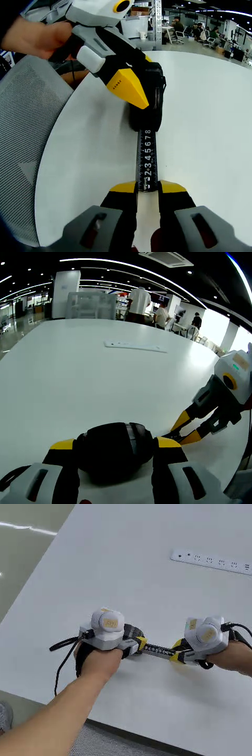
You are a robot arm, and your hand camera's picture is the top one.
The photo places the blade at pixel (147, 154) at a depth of 129 millimetres.
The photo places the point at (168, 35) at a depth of 3093 millimetres.
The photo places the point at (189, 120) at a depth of 162 millimetres.
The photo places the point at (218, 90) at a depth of 194 millimetres.
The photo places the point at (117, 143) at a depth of 165 millimetres.
